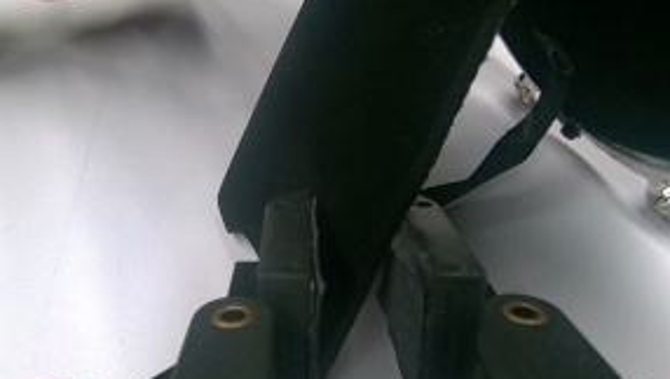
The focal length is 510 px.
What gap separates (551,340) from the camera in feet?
0.211

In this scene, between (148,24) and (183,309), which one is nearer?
(183,309)

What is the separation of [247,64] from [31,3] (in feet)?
0.480

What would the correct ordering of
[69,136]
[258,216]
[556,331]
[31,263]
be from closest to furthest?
[556,331] → [258,216] → [31,263] → [69,136]

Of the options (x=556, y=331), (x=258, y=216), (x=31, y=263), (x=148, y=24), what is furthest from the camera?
(x=148, y=24)

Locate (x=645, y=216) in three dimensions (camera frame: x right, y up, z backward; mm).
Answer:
(89, -8, -151)

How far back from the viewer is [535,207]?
0.513ft

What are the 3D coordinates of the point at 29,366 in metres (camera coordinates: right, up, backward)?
(-0.084, -0.049, -0.133)

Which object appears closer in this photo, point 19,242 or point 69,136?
point 19,242

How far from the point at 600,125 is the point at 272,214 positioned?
92 mm

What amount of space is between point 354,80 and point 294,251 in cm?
3.4

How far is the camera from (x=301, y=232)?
0.085 metres

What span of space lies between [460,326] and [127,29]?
22.7 centimetres

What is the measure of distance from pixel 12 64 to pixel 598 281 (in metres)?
0.254

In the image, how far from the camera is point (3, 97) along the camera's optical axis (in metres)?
0.215

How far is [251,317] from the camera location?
6.6cm

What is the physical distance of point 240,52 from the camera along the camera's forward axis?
0.722 ft

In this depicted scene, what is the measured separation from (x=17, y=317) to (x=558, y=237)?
0.159 metres

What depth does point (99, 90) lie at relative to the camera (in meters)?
0.212

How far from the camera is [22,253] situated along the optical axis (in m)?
0.159

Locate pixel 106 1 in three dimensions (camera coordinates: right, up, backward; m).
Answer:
(-0.120, 0.099, -0.261)

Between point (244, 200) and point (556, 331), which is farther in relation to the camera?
point (244, 200)

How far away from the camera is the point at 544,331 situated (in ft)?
0.217
